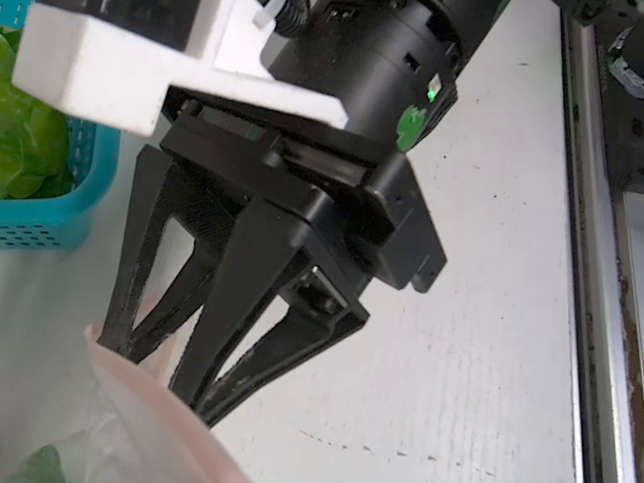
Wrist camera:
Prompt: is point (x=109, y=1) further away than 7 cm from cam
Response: Yes.

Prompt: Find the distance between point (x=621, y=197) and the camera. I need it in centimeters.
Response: 45.4 cm.

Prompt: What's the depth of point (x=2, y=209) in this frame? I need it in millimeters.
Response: 249 mm.

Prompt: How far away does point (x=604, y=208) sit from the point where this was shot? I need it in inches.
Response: 17.5 in.

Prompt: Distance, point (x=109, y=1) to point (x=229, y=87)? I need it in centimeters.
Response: 3.7 cm.

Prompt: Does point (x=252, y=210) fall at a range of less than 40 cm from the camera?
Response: Yes.

